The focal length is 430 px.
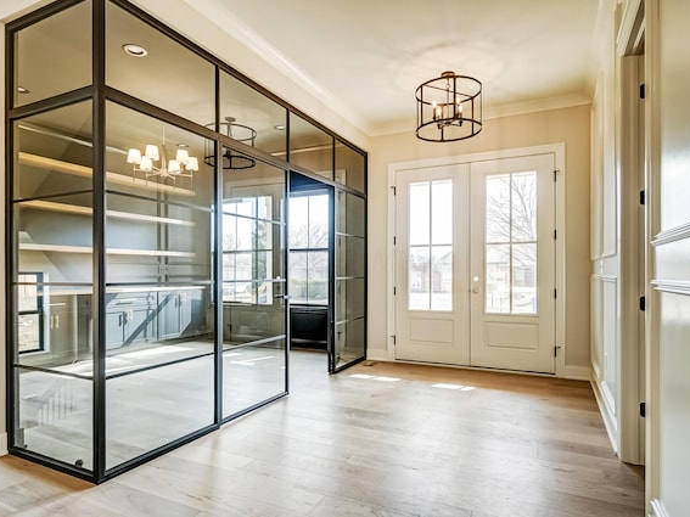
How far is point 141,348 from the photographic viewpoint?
112 inches

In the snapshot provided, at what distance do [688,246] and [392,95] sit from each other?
145 inches

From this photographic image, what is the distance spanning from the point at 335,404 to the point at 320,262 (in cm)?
287

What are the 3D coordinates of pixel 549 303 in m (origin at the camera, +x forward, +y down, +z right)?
(4.74, 0.50, 2.27)

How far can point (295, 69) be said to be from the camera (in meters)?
4.01

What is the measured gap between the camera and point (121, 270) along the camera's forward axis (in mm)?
2639

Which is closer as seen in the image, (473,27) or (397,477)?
(397,477)

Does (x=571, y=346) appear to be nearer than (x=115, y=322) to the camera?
No

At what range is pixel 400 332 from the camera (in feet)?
18.0

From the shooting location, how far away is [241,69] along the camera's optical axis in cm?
346

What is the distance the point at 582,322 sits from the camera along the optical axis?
4606 millimetres

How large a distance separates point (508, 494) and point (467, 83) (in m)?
3.70

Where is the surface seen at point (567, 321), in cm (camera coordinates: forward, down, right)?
(467, 69, 243)

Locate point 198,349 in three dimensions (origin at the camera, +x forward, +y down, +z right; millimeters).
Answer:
(3196, 669, -1069)

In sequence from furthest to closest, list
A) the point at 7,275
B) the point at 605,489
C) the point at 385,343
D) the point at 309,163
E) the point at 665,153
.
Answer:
the point at 385,343 → the point at 309,163 → the point at 7,275 → the point at 605,489 → the point at 665,153

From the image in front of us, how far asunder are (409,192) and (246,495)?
13.2 ft

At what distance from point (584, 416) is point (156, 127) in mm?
3886

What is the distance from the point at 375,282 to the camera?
5645mm

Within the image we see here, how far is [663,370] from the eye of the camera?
1.76 meters

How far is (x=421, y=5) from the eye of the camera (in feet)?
9.95

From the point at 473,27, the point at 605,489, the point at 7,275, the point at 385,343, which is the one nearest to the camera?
the point at 605,489

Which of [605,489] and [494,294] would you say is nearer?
[605,489]

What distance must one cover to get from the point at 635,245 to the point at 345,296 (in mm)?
3248
